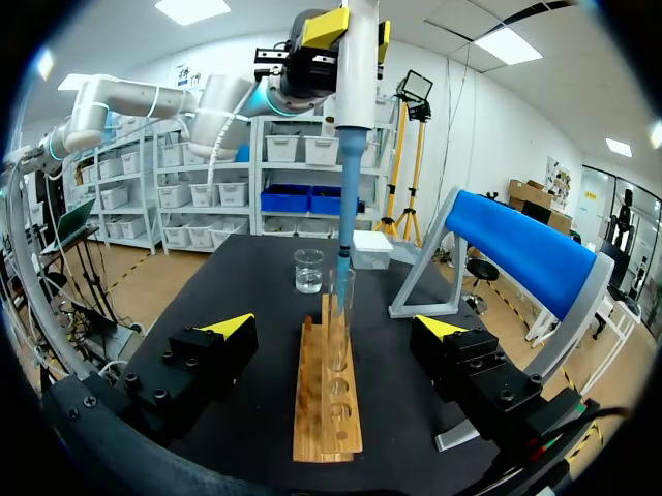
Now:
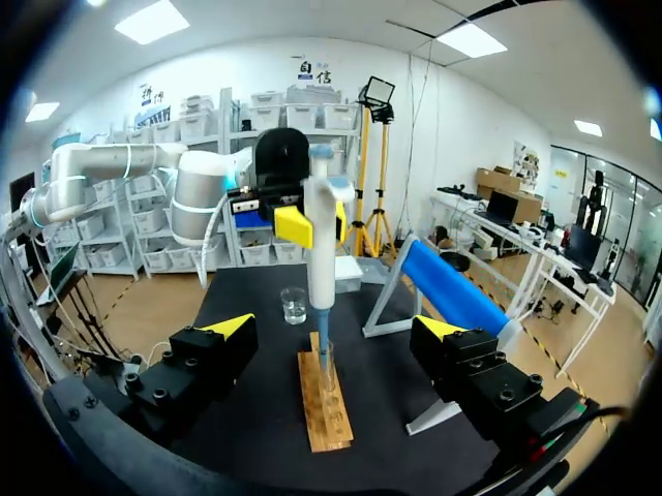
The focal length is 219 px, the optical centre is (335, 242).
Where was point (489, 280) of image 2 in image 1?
[515, 295]
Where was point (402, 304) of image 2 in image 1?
[436, 289]
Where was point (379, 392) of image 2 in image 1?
[402, 386]
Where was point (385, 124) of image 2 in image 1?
[421, 122]
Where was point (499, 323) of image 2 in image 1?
[584, 262]
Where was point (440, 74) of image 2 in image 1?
[477, 81]
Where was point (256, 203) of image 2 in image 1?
[279, 70]
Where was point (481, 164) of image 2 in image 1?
[514, 176]
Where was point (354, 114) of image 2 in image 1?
[391, 108]
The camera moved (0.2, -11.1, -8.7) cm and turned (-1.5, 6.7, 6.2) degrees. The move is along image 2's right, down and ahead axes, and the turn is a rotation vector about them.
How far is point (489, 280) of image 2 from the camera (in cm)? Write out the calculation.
Match in image 1: (515, 295)
Lens distortion: too large to triangulate
Depth ≈ 206.0 cm
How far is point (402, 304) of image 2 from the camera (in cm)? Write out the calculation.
Match in image 1: (436, 289)
Lens distortion: too large to triangulate
Depth ≈ 63.7 cm
